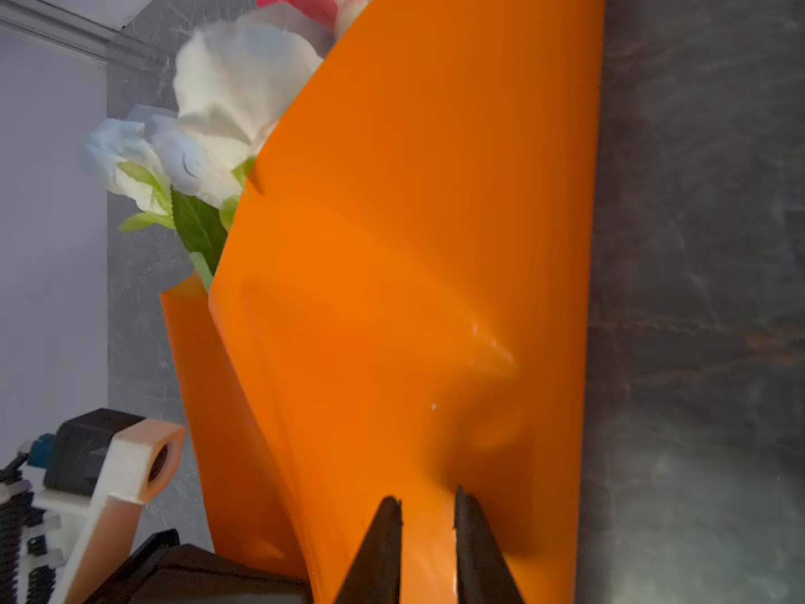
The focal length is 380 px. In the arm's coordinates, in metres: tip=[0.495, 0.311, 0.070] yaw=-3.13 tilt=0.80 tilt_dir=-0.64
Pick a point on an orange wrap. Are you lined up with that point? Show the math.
Orange wrap: at (404, 274)
Where the gripper would land if lowered vertically: (518, 449)
Gap right in the image ≈ -0.018 m
Gap up in the image ≈ 0.058 m
Image right, in the arm's axes = (cos(yaw), sin(yaw)) = (cos(-3.13), sin(-3.13)) = (-1.000, -0.012)
Image up, in the arm's axes = (-sin(yaw), cos(yaw)) = (0.012, -1.000)
Move = gap right * image right + gap up * image up = -0.018 * (-1.000, -0.012) + 0.058 * (0.012, -1.000) = (0.019, -0.058) m
New position = tip + move = (0.495, 0.311) + (0.019, -0.058) = (0.514, 0.253) m
Length of the move = sqrt(0.019^2 + (-0.058)^2) = 0.061 m
Lined up (within 0.02 m)? 0.061 >= 0.02, so no
